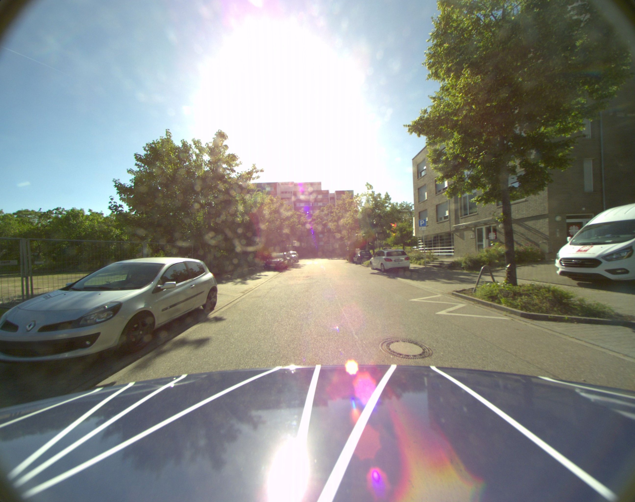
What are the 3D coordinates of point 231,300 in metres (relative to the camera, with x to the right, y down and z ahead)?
(-3.16, 1.69, 8.04)

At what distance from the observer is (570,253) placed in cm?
753

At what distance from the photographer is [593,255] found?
6.85 meters

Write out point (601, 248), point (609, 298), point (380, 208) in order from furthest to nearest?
point (380, 208)
point (601, 248)
point (609, 298)

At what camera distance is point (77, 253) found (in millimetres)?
29524

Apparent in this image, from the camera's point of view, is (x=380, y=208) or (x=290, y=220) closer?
(x=380, y=208)

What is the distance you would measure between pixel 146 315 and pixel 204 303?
6.77ft

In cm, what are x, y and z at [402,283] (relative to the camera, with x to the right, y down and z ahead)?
(406, 146, 1083)

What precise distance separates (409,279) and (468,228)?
10510 millimetres

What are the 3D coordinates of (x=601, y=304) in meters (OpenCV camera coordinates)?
(7.15, 1.27, 5.64)

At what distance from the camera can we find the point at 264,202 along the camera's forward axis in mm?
24155

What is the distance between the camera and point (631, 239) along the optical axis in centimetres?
649

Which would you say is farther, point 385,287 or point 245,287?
point 245,287

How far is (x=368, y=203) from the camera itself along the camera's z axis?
2090cm

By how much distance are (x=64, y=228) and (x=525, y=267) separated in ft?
158

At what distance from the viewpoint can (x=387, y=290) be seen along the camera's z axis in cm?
910

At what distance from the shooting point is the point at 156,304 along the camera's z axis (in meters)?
4.09

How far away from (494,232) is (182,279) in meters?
19.3

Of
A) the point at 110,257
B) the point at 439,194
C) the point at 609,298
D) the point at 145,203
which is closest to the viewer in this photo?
the point at 609,298

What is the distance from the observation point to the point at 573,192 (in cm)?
1193

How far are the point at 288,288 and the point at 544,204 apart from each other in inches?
568

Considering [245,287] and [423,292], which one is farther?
[245,287]

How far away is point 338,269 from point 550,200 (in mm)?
13311
